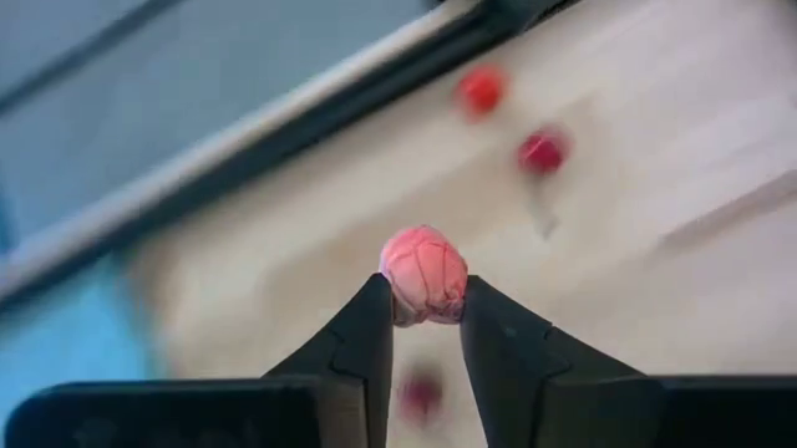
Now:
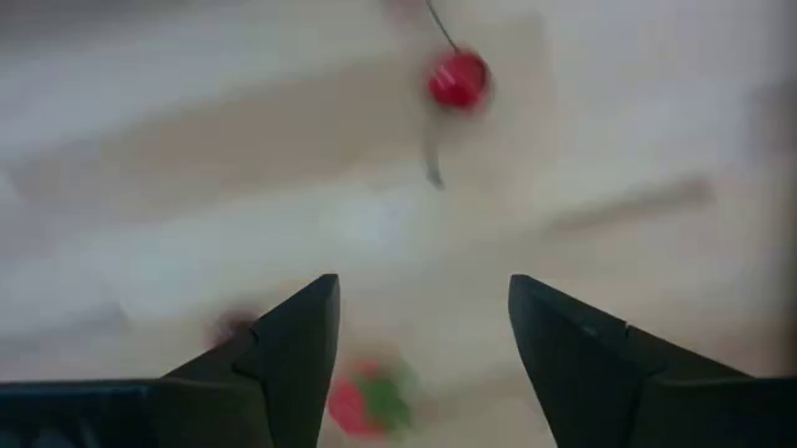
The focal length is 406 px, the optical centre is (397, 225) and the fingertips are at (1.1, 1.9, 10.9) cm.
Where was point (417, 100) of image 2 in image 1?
[518, 173]
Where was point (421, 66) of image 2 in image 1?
[516, 150]
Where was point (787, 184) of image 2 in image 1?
out of view
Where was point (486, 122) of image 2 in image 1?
[573, 179]
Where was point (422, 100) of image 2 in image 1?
[521, 172]
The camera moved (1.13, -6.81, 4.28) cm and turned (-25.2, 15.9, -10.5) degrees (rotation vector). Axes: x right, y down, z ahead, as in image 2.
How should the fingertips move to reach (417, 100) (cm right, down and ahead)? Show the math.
Same point in image 1: (518, 173)
Lens distortion: small
With the camera's turn undone = (518, 173) rotated by (25.2, -15.9, 10.5) degrees = (436, -9)
Shift in y = -9 - 100 = -109 px
Pixels from centre = -9 - 225 = -234 px
Depth = (focal length * move down - pixels from centre * move ahead) / shift = (406 * (-6.81) - (-234) * 4.28) / (-109) = (-2764.86 - (-1001.52)) / (-109) = -1763.34 / (-109) = 16.2 cm
Right of the camera = (x - centre x) * depth / focal length = (417 - 397) * 16.2 / 406 = 0.8 cm
Down from the camera = (y - centre y) * depth / focal length = (100 - 225) * 16.2 / 406 = -5.0 cm
From the fingertips = (right, down, depth) - fingertips = (0.8, -5.0, 16.2) - (1.1, 1.9, 10.9) = (-0.3, -6.9, 5.3) cm
Is that point where the fingertips would close? no
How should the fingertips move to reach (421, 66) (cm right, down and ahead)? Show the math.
Same point in image 1: (516, 150)
Lens distortion: small
With the camera's turn undone = (516, 150) rotated by (25.2, -15.9, 10.5) degrees = (441, -38)
Shift in y = -38 - 66 = -104 px
Pixels from centre = -38 - 225 = -263 px
Depth = (focal length * move down - pixels from centre * move ahead) / shift = (406 * (-6.81) - (-263) * 4.28) / (-104) = (-2764.86 - (-1125.64)) / (-104) = -1639.22 / (-104) = 15.8 cm
Right of the camera = (x - centre x) * depth / focal length = (421 - 397) * 15.8 / 406 = 0.9 cm
Down from the camera = (y - centre y) * depth / focal length = (66 - 225) * 15.8 / 406 = -6.2 cm
From the fingertips = (right, down, depth) - fingertips = (0.9, -6.2, 15.8) - (1.1, 1.9, 10.9) = (-0.2, -8.1, 4.9) cm
Is that point where the fingertips would close? no
